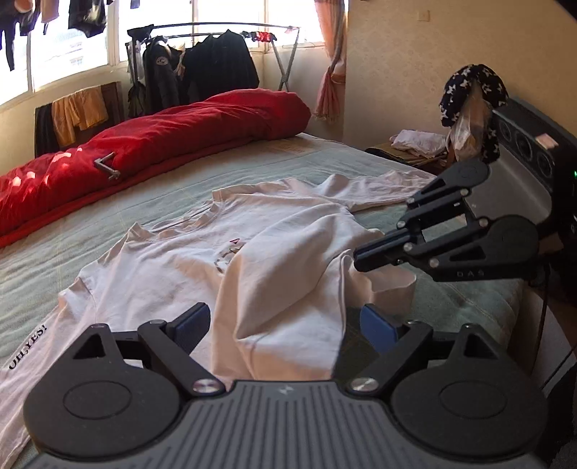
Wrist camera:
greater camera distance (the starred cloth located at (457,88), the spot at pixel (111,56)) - The spot at pixel (111,56).
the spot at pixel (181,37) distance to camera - 170.8 centimeters.
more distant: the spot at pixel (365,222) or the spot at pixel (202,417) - The spot at pixel (365,222).
